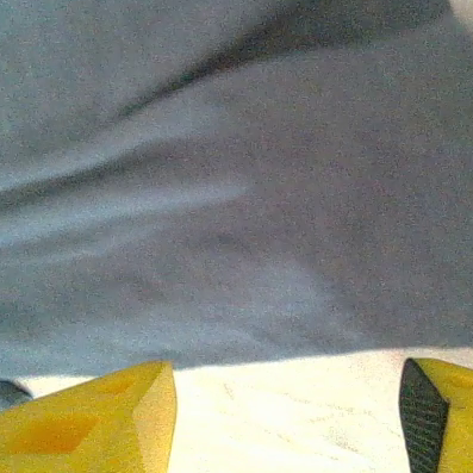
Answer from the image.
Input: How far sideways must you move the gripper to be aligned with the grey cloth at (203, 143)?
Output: Left 2.8 cm.
